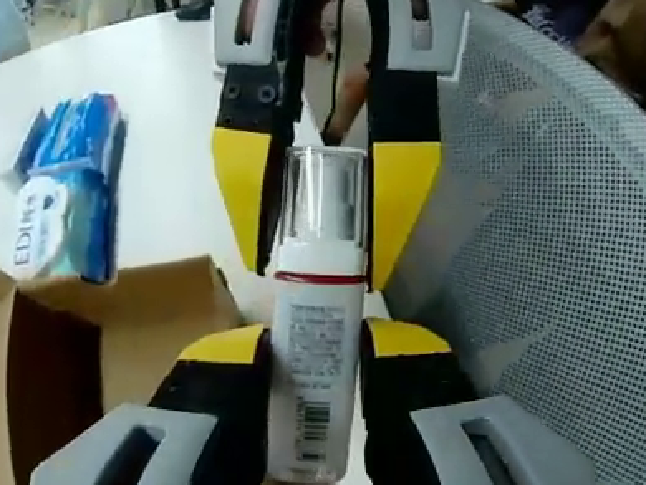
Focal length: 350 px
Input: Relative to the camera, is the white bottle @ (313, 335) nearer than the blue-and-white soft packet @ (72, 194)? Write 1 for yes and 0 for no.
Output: 1
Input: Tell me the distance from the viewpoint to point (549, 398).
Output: Around 173 mm
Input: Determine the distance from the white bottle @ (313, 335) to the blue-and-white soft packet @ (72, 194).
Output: Around 266 mm
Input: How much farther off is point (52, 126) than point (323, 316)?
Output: Around 199 mm
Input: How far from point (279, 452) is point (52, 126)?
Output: Around 407 mm
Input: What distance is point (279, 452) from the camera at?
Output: Around 97 mm
